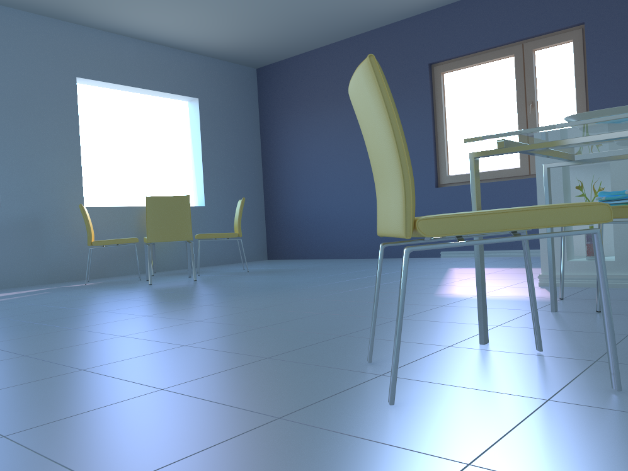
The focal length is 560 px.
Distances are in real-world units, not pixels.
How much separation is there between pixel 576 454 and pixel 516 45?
5.02 meters

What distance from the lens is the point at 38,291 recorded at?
4.41 m

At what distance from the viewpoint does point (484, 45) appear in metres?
5.29

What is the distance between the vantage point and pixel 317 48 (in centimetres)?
660

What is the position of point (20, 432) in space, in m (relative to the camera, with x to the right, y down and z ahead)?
(-0.57, 0.38, 1.08)

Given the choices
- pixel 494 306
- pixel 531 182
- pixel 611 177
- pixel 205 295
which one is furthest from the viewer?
pixel 531 182

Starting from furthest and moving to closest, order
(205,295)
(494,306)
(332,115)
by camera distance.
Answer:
(332,115) → (205,295) → (494,306)

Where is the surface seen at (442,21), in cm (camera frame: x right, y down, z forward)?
(128, -213, 555)

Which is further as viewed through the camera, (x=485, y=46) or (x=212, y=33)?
(x=212, y=33)

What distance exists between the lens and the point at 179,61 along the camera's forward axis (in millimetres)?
6355

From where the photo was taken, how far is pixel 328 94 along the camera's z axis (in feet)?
21.4

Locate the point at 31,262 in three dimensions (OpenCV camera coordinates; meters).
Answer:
(-2.55, 0.25, 5.04)

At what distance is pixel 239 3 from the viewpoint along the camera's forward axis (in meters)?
5.19

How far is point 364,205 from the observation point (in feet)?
20.6

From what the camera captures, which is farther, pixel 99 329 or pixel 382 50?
pixel 382 50

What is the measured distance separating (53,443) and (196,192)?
5.78 meters

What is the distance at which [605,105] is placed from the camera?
464 centimetres

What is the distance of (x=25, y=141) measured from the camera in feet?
16.5

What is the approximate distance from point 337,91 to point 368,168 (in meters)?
1.00

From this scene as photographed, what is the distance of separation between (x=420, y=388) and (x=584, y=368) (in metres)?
0.40

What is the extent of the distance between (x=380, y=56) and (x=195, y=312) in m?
4.30

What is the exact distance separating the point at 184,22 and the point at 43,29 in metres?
1.31

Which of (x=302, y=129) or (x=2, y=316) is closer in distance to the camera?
(x=2, y=316)
